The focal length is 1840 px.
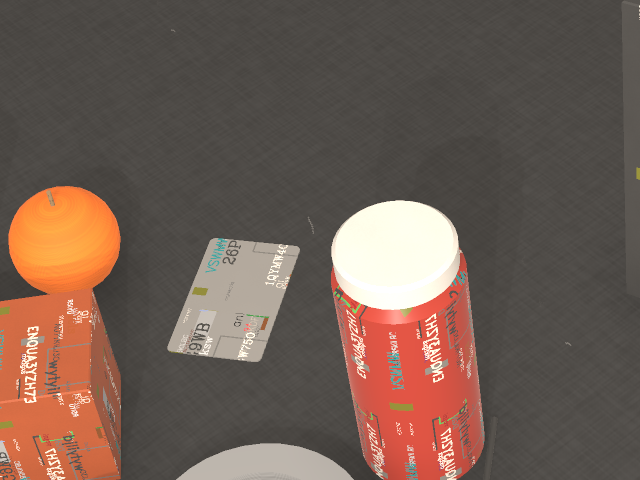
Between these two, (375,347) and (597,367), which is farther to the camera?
(597,367)

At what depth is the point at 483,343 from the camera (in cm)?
98.1

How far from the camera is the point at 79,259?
1.009 m

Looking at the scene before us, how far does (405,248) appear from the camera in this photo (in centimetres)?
82.9

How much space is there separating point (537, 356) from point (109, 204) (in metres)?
0.281

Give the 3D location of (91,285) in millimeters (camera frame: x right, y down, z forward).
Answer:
(-127, 25, 1027)

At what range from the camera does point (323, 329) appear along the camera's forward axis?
1003 millimetres

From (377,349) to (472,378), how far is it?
64 mm

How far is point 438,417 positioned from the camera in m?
0.876

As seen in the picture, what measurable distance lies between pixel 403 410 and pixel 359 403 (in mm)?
28

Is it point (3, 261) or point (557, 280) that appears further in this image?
point (3, 261)

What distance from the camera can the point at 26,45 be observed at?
1208mm

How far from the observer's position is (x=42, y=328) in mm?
929

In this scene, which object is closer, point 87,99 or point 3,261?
point 3,261

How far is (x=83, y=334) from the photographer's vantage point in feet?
3.028

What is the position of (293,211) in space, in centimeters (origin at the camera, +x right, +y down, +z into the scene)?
(-1.5, -1.7, 106.9)

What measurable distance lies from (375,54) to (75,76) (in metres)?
0.193
